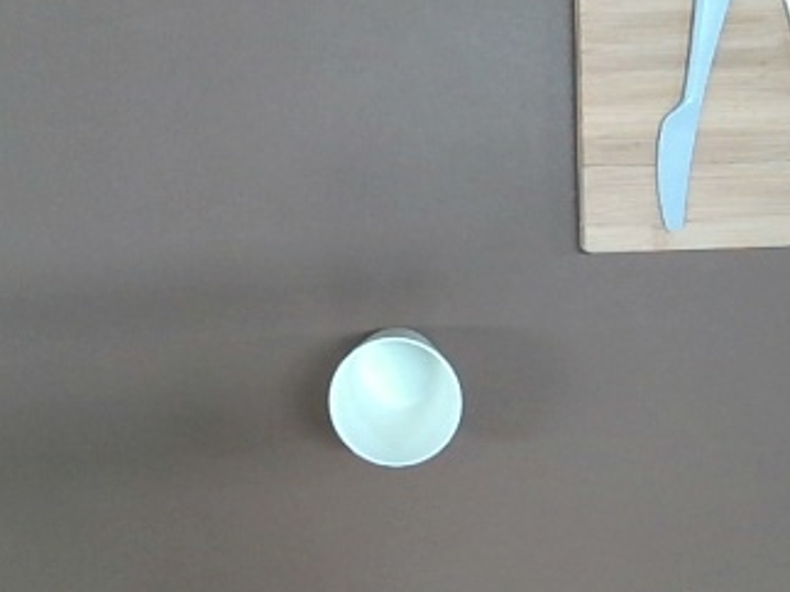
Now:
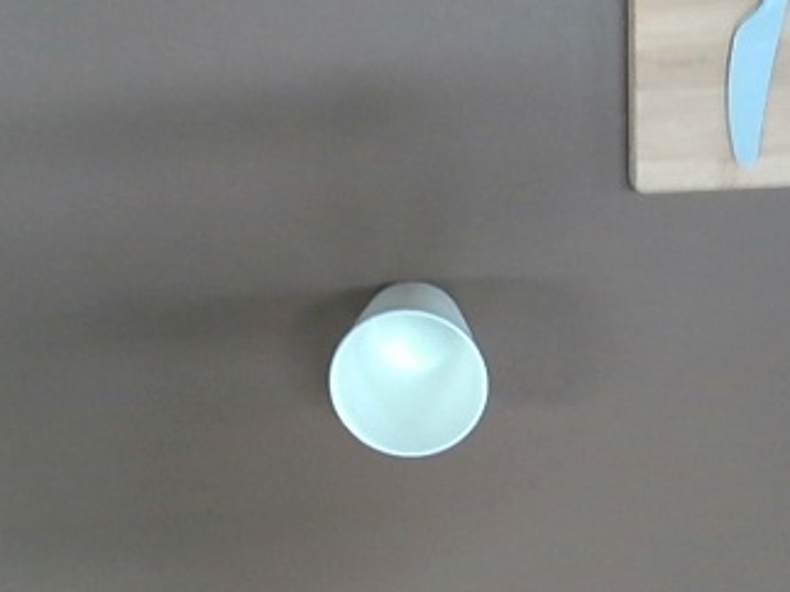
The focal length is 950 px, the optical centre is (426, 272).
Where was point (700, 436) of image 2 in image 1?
[644, 467]
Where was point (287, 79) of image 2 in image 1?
[299, 154]
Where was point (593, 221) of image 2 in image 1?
[550, 277]
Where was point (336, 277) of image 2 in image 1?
[333, 322]
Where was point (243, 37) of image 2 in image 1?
[264, 120]
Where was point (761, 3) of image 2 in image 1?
[682, 101]
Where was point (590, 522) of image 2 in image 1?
[550, 546]
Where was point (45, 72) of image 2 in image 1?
[98, 144]
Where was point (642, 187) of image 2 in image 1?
[589, 248]
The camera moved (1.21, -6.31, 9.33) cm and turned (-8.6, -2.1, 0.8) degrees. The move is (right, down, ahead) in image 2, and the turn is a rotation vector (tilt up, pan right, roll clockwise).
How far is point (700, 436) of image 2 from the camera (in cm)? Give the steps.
Match in image 1: (644, 467)
Lens distortion: small
Corrected for the turn = (644, 467) rotated by (8.6, 2.1, -0.8) degrees = (678, 320)
Shift in y = 320 - 436 = -116 px
Pixels from centre = 320 - 272 = 48 px
Depth = (focal length · move down - pixels from centre · move ahead) / shift = (950 · (-6.31) - 48 · 9.33) / (-116) = (-5994.5 - 447.84) / (-116) = -6442.34 / (-116) = 55.5 cm
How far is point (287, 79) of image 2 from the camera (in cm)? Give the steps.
Match in image 1: (299, 154)
Lens distortion: small
Corrected for the turn = (299, 154) rotated by (8.6, 2.1, -0.8) degrees = (328, 8)
Shift in y = 8 - 79 = -71 px
Pixels from centre = 8 - 272 = -264 px
Depth = (focal length · move down - pixels from centre · move ahead) / shift = (950 · (-6.31) - (-264) · 9.33) / (-71) = (-5994.5 - (-2463.12)) / (-71) = -3531.38 / (-71) = 49.7 cm
